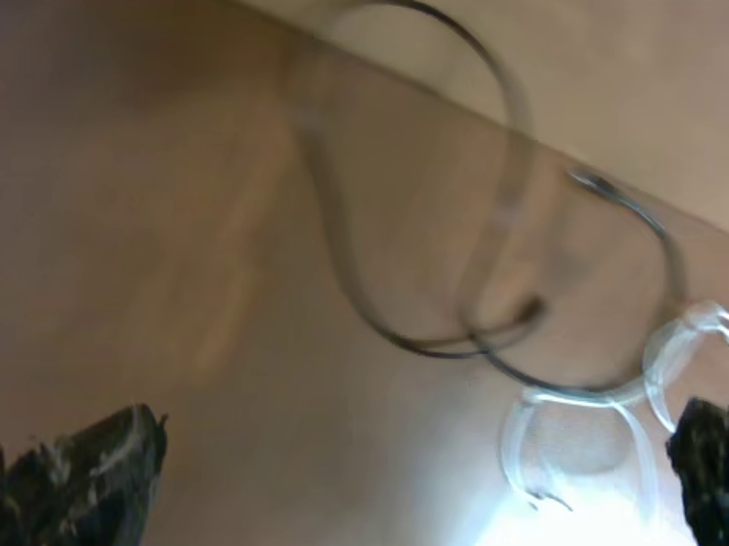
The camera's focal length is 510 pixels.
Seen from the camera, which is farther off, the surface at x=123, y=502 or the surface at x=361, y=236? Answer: The surface at x=361, y=236.
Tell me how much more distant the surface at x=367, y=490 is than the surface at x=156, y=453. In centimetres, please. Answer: Approximately 27.3cm.
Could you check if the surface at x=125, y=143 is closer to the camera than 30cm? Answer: No.
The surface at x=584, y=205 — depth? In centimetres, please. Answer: Approximately 38.6cm.
